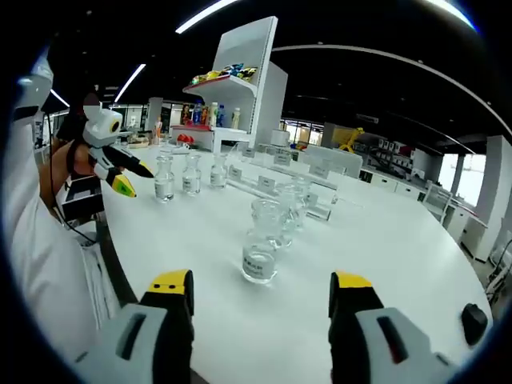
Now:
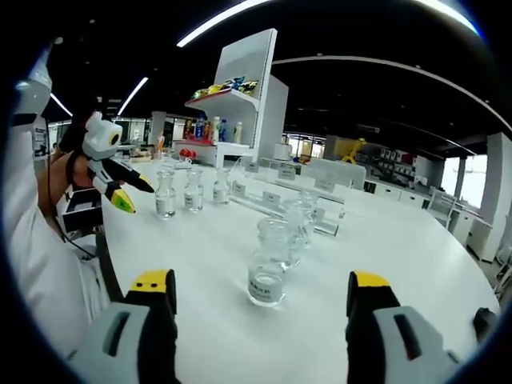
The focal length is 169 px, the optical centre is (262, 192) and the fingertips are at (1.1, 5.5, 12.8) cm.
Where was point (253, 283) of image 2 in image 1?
[246, 260]
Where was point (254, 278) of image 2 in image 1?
[248, 255]
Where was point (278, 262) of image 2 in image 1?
[269, 240]
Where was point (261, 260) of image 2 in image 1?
[254, 239]
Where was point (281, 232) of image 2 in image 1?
[273, 211]
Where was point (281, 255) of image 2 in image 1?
[273, 233]
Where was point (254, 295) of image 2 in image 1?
[247, 272]
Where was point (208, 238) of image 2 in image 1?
[205, 219]
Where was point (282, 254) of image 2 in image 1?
[274, 232]
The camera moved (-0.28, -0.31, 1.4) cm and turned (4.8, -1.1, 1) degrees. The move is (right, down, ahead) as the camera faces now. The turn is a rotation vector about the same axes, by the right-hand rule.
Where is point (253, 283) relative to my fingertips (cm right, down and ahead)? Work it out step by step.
Same point in image 1: (246, 260)
Lens distortion: small
Corrected for the turn = (246, 260) rotated by (-4.8, 1.1, -1) degrees = (250, 277)
Shift in y = 277 - 283 = -6 px, too small to triangulate
Depth ≈ 14.9 cm
Right of the camera ≈ -0.9 cm
Down from the camera ≈ 9.0 cm
From the fingertips = (right, down, depth) - fingertips = (-0.9, 9.0, 14.9) - (1.1, 5.5, 12.8) = (-2.0, 3.5, 2.1) cm
Between the fingers? no
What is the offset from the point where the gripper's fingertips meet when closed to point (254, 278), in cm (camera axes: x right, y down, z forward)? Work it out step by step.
Same point in image 1: (248, 255)
Lens distortion: small
Corrected for the turn = (248, 255) rotated by (-4.8, 1.1, -1) degrees = (252, 272)
Shift in y = 272 - 278 = -6 px, too small to triangulate
Depth ≈ 14.8 cm
Right of the camera ≈ -0.8 cm
Down from the camera ≈ 8.3 cm
From the fingertips = (right, down, depth) - fingertips = (-0.8, 8.3, 14.8) - (1.1, 5.5, 12.8) = (-1.9, 2.8, 2.0) cm
Between the fingers? no
